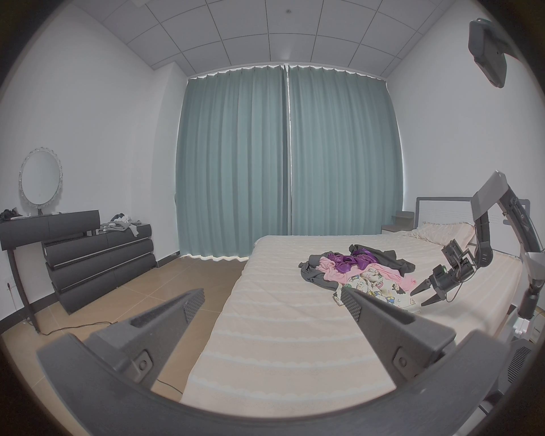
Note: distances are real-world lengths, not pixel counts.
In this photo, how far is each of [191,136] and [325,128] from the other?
186.3 centimetres

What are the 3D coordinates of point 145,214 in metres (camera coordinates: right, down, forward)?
(-1.539, -0.041, 1.449)

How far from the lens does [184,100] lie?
172.3 centimetres

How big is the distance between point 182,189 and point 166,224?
533 millimetres

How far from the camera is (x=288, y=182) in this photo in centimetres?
176.1

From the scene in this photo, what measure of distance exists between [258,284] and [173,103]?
8.320 ft

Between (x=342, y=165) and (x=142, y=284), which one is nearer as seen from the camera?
(x=142, y=284)

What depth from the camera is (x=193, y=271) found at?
1542 millimetres

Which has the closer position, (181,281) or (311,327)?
(311,327)

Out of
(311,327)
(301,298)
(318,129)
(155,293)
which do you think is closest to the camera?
(311,327)

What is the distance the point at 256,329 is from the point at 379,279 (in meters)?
0.487

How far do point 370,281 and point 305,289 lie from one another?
26.8 centimetres

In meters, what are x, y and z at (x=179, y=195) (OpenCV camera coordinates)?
(-1.302, -0.314, 1.869)

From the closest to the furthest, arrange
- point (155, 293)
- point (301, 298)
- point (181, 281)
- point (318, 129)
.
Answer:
point (301, 298)
point (155, 293)
point (181, 281)
point (318, 129)

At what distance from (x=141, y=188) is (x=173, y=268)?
3.491ft

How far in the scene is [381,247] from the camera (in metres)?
1.004

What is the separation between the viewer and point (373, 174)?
171.5 centimetres

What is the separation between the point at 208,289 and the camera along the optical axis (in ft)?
3.990

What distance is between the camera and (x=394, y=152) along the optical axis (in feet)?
5.431

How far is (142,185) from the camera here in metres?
1.413

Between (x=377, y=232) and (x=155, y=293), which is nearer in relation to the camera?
(x=155, y=293)

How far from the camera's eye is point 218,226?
75.61 inches

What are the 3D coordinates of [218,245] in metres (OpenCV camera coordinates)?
(-0.734, 0.386, 1.956)
